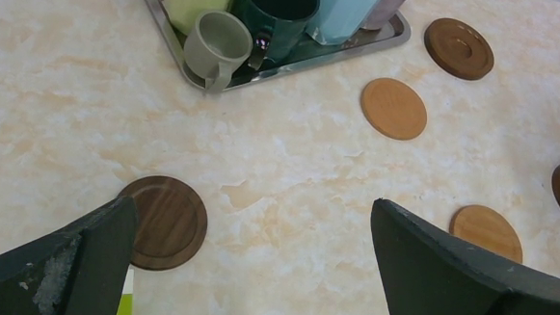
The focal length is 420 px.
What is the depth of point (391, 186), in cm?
47.3
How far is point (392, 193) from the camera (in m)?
0.469
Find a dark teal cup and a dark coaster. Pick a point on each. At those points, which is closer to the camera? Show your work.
Dark teal cup: pixel (276, 2), depth ~ 48.9 cm
Dark coaster: pixel (171, 232), depth ~ 38.0 cm
Comparison: 38.0 < 48.9
Closer to the camera: dark coaster
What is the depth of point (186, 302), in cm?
36.1
